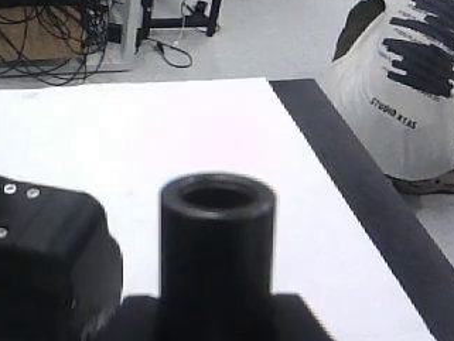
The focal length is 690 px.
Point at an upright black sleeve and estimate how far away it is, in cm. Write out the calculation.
Position in the image: (215, 270)
Opposite edges: (160, 291), (269, 295)
Apparent size = √((269 - 160)² + (295 - 291)²) = 109 px
Physical size ≈ 1.7 cm
Distance from the camera = focal length · physical size / apparent size = 690 · 1.7 / 109 = 10.8 cm
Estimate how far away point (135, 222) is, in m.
0.685
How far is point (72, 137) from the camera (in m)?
0.768
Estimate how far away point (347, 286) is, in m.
0.670
